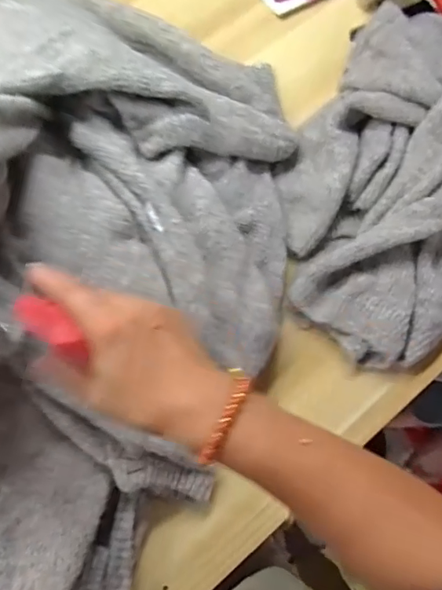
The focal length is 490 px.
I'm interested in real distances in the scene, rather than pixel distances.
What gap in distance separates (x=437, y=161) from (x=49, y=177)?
49.9cm

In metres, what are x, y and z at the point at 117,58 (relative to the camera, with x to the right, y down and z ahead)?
(-0.120, -0.271, 0.574)

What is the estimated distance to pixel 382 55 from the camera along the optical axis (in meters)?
0.77

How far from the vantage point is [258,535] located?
23.39 inches

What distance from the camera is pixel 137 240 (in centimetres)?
55.3

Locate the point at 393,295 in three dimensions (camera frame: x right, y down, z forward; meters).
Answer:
(0.221, 0.002, 0.640)

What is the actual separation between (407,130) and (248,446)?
22.85 inches

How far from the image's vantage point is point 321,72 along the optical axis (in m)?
0.88

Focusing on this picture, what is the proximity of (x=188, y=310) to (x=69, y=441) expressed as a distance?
191 mm

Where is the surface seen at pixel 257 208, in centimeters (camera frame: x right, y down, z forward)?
(4.9, -11.4, 66.3)

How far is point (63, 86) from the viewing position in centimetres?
54.4

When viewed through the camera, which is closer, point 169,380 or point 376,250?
point 169,380

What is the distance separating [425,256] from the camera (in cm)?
66.1

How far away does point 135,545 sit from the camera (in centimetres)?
55.2

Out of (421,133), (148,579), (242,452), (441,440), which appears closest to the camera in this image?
(242,452)

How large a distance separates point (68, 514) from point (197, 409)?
0.31 m

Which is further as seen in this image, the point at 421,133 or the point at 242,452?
the point at 421,133

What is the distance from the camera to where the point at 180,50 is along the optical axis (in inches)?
28.03

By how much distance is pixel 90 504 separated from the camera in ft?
1.72

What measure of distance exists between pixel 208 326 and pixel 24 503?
0.27m

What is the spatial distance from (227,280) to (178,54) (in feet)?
1.16

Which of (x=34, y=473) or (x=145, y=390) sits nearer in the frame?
(x=145, y=390)

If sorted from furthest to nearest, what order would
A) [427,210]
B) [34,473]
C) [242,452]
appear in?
[427,210] → [34,473] → [242,452]
